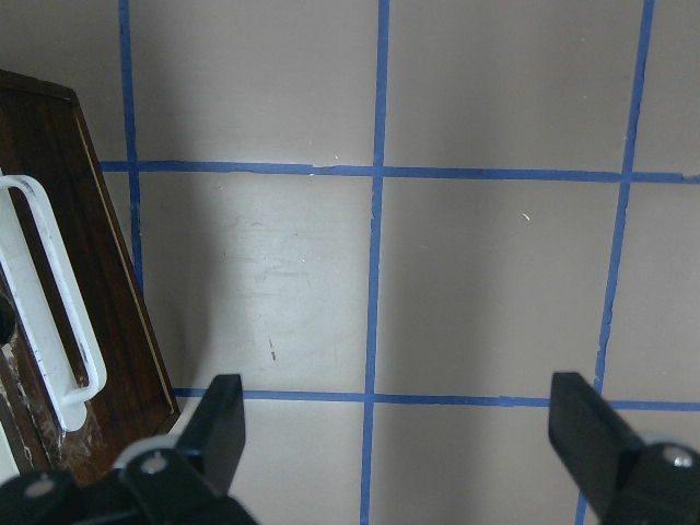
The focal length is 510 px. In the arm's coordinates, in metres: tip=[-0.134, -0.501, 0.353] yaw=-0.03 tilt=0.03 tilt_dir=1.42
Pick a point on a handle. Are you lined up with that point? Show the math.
Handle: at (69, 398)
Going straight down, the gripper lands at: (377, 237)
Error right in the image ≈ -0.223 m
Error up in the image ≈ -0.092 m
Image right, in the arm's axes = (cos(yaw), sin(yaw)) = (cos(-0.03), sin(-0.03)) = (1.000, -0.030)
Image up, in the arm's axes = (-sin(yaw), cos(yaw)) = (0.030, 1.000)
Move = error right * image right + error up * image up = -0.223 * (1.000, -0.030) + (-0.092) * (0.030, 1.000) = (-0.226, -0.085) m
Goal = tip + move = (-0.134, -0.501) + (-0.226, -0.085) = (-0.360, -0.586) m
Distance to move = sqrt((-0.226)^2 + (-0.085)^2) = 0.241 m
Lined up (within 0.02 m)? 0.241 >= 0.02, so no
